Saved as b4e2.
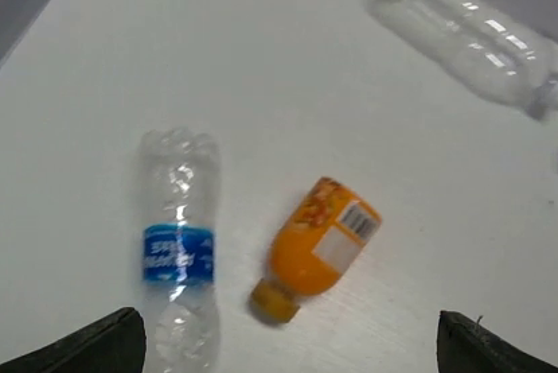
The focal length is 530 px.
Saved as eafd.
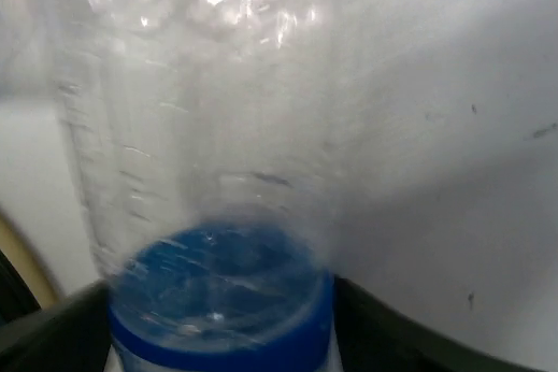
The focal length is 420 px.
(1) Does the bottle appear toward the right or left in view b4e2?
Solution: left
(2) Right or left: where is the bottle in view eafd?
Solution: left
